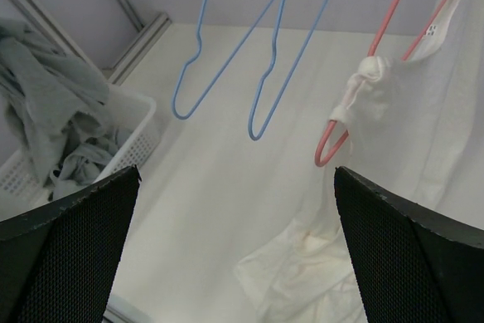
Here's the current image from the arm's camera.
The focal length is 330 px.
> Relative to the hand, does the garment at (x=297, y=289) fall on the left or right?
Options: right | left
right
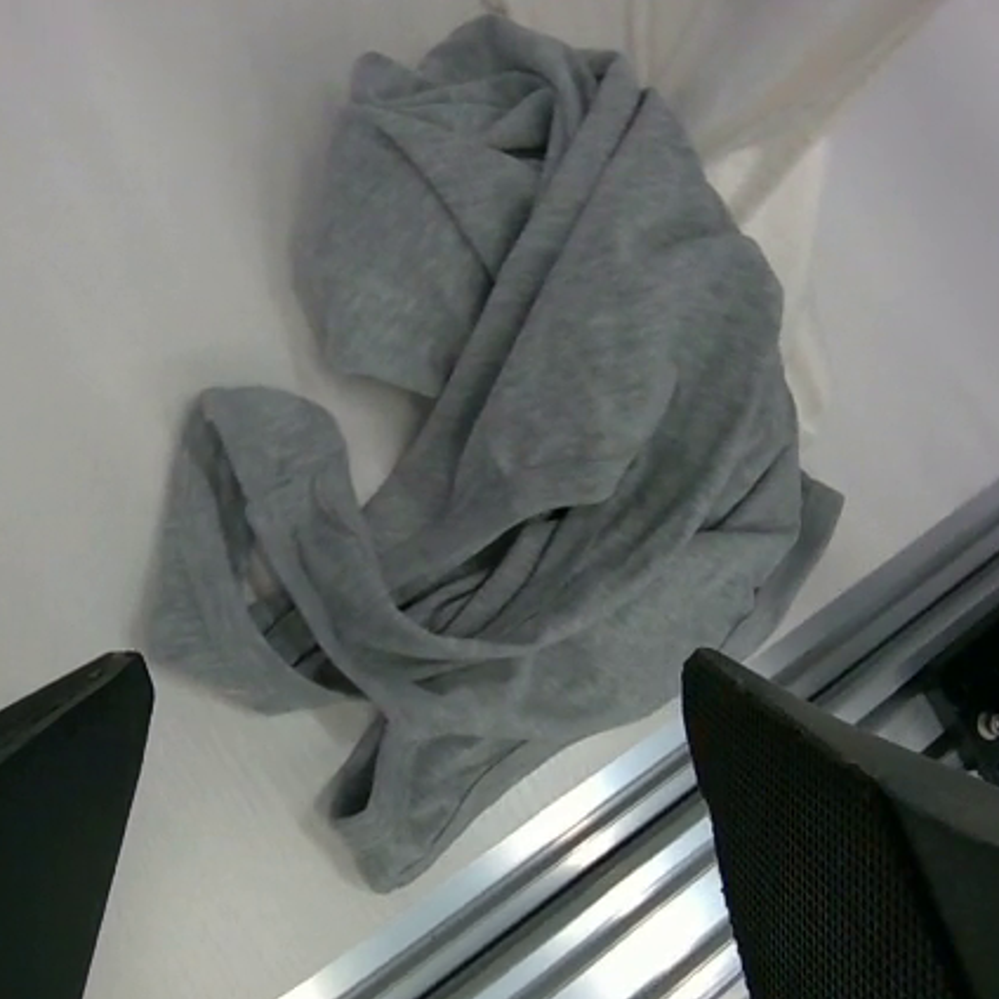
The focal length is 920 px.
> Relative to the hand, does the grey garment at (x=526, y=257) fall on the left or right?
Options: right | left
right
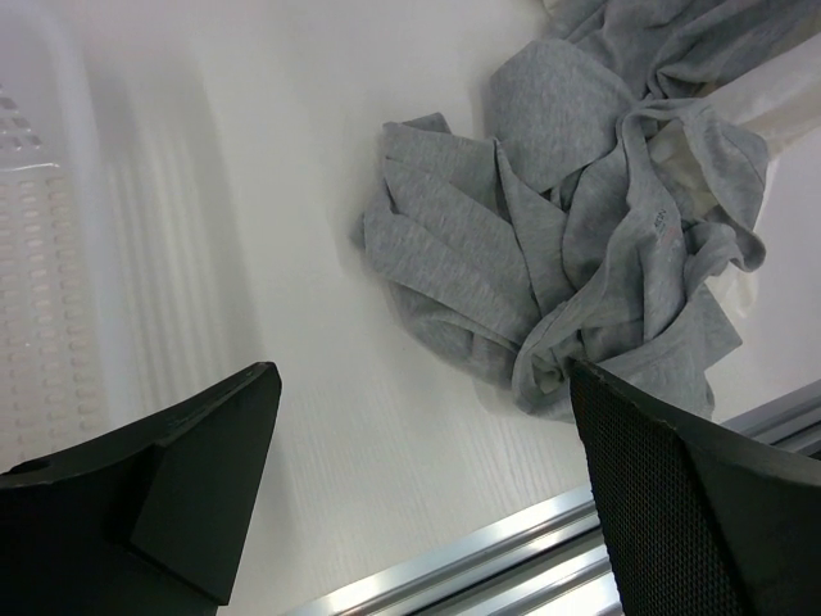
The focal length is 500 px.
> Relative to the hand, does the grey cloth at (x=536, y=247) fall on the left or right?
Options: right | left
right
